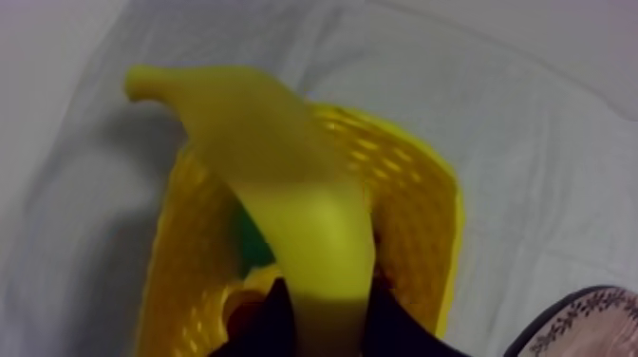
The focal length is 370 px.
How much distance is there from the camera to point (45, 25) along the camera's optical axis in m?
0.28

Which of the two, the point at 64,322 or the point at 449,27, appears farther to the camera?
the point at 449,27

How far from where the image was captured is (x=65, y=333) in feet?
0.96

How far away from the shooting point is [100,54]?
0.36 meters

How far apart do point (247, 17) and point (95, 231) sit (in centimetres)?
27.8

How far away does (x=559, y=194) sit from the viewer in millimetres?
340

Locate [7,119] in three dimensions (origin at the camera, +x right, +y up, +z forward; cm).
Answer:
(-31.4, 6.3, 26.7)

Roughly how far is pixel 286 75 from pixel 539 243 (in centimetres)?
31.5

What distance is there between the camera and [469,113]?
14.02 inches

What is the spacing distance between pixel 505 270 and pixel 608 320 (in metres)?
0.17

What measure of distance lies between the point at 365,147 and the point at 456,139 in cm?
14.3

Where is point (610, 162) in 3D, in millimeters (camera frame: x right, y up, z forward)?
(362, 24, 348)

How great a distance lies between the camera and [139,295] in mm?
307

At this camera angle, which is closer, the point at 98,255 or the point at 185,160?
the point at 185,160

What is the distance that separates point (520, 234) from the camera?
33.1 centimetres

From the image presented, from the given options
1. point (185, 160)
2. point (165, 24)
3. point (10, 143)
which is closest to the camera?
point (185, 160)

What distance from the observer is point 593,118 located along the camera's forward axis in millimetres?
360

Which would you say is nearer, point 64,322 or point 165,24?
point 64,322

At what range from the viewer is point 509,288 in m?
0.32

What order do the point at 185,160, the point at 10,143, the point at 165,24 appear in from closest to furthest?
the point at 185,160, the point at 10,143, the point at 165,24

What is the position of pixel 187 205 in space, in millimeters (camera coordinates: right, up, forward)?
(-89, -16, 239)

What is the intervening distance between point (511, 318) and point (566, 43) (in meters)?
0.34
